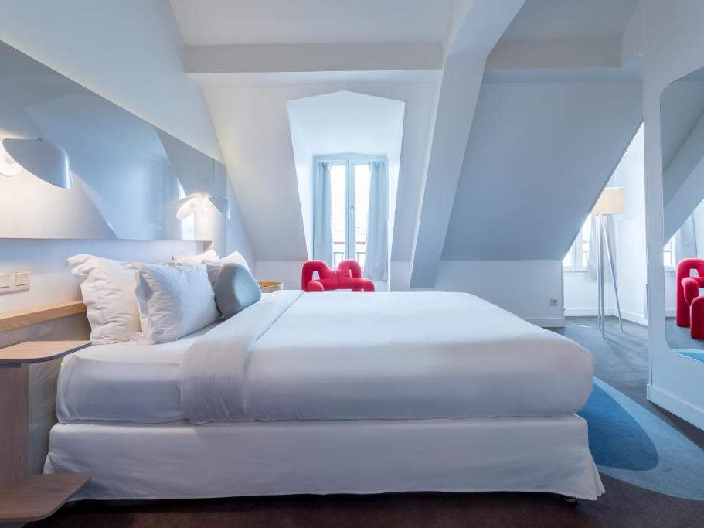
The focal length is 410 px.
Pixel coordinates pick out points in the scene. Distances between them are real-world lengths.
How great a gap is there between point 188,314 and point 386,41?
8.32 ft

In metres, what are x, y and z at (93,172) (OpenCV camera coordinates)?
(-1.29, -0.46, 2.07)

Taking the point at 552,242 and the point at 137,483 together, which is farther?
the point at 552,242

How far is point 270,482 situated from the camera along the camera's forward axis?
5.38ft

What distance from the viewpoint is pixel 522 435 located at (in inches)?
63.8

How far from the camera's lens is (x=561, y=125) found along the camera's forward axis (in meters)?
3.71

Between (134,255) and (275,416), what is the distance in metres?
1.49

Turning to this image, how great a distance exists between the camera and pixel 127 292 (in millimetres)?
2009

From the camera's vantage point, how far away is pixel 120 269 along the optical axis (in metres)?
2.07

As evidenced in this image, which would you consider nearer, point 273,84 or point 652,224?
point 652,224

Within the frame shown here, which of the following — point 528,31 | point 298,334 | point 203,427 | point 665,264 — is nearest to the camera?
point 203,427

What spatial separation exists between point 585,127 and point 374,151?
2.67 metres

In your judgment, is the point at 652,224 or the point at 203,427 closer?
the point at 203,427

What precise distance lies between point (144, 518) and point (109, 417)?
41 cm

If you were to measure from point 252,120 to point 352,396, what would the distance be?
306 centimetres

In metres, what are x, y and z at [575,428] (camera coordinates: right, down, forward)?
(0.88, 0.65, 1.62)

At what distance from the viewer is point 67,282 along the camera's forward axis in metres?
2.00

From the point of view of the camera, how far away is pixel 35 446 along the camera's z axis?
1651 mm

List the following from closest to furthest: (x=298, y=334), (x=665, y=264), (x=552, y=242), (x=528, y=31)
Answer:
(x=298, y=334) → (x=665, y=264) → (x=528, y=31) → (x=552, y=242)

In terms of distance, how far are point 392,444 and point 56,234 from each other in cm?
172

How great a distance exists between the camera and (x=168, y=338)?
1.85 meters

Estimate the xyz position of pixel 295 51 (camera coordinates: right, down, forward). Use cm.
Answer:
(-44, -167, 324)

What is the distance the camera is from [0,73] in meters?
1.56
